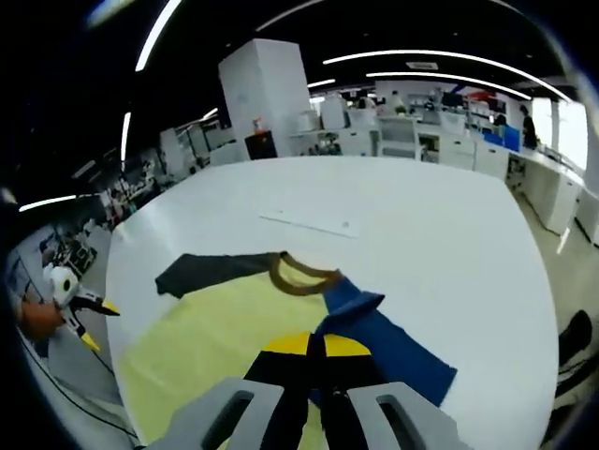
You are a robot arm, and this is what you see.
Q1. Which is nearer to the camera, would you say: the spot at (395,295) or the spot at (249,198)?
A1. the spot at (395,295)

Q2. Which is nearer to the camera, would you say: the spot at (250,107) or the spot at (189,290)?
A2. the spot at (189,290)

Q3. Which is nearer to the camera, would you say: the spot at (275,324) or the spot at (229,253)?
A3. the spot at (275,324)

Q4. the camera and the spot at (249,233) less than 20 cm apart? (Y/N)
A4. N

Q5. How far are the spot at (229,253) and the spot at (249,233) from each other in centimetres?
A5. approximately 7.0 cm

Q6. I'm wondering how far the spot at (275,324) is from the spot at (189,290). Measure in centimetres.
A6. approximately 21.6 cm

